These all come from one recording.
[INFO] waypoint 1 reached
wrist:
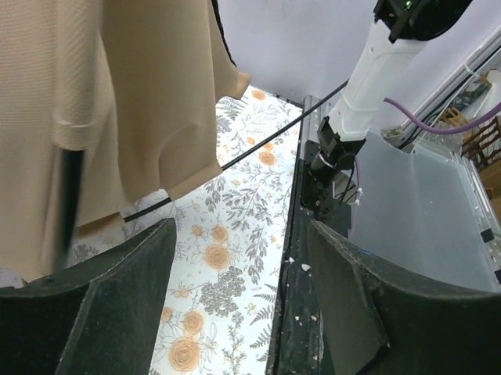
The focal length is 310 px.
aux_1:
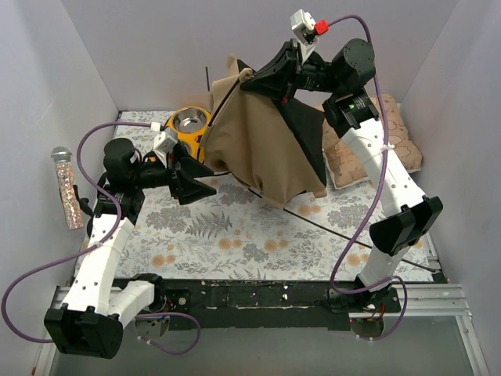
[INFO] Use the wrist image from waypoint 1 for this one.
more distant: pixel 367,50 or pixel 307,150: pixel 307,150
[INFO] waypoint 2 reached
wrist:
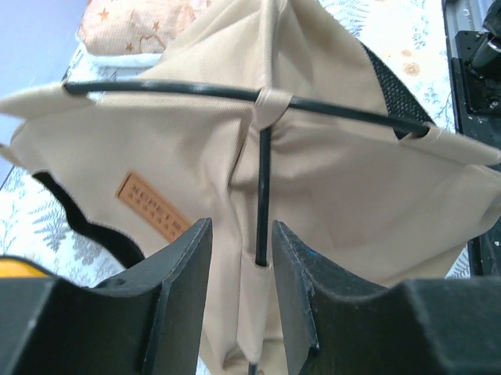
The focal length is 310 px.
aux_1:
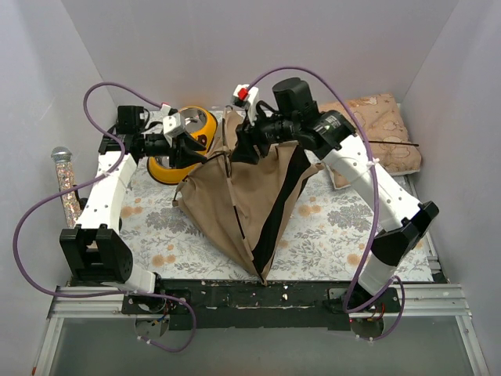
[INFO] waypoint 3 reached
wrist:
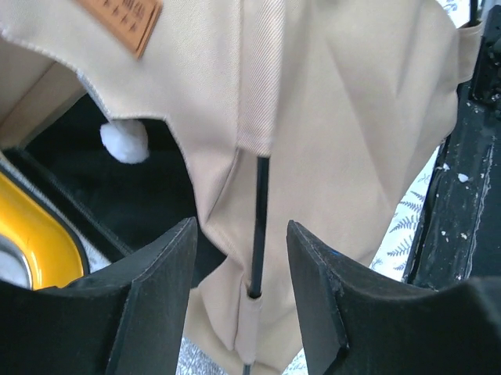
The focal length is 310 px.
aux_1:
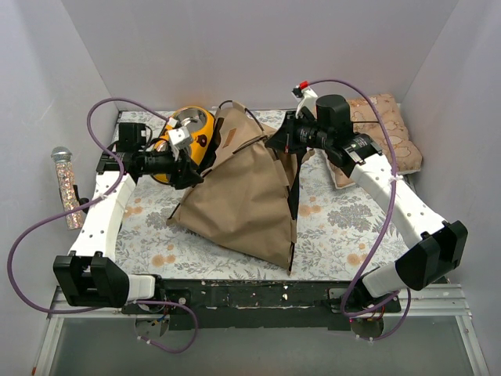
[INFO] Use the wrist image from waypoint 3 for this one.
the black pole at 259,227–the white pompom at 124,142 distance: 194 millimeters
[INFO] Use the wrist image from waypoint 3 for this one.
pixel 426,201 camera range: 425 millimeters
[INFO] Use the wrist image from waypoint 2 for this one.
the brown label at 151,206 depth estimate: 206 millimeters
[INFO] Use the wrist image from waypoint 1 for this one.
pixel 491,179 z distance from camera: 1941 millimeters
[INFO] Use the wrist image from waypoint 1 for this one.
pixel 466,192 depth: 844 millimeters
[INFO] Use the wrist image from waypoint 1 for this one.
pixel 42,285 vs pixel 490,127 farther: pixel 490,127
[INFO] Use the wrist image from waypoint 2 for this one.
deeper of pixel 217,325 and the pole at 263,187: pixel 217,325
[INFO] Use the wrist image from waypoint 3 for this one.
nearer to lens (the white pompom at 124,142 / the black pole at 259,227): the black pole
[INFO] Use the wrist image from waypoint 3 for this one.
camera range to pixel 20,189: 363 millimeters
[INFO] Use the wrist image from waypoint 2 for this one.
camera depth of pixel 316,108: 146 millimeters
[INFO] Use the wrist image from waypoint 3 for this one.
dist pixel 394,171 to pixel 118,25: 221 millimeters
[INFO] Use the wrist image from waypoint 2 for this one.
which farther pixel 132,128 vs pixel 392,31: pixel 392,31
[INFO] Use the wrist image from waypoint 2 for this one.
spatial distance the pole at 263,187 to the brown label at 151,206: 87 millimeters
